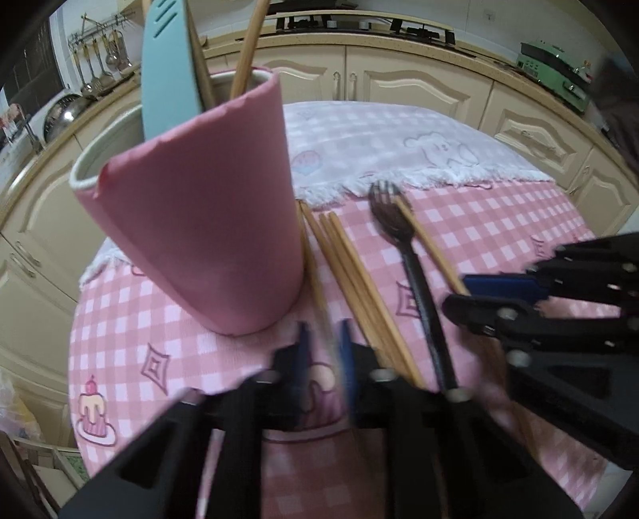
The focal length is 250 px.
> What's the camera depth reading for the pink holder at pixel 199,224, in inches? Leave out the unit.
2.3
> Estimate depth: point 409,247. Report lengths in inches. Leave out the unit.
5.8
> What is the depth value of point 378,115, in inches? Leave out the unit.
10.0
> What's the depth of point 409,232 in this frame, in inches? Leave out the unit.
6.0
> depth from camera for point 161,364
Report lengths in inches. Leave out the unit.
4.5
> Need depth of point 178,268 from the camera. Report lengths in inches. Leave out the unit.
2.6
> Is point 362,325 nearer the camera than point 219,222, or is it the reverse?
point 219,222
> From point 362,325, how far is the pink holder at pixel 199,224, in inches? Leave out the unit.
3.7
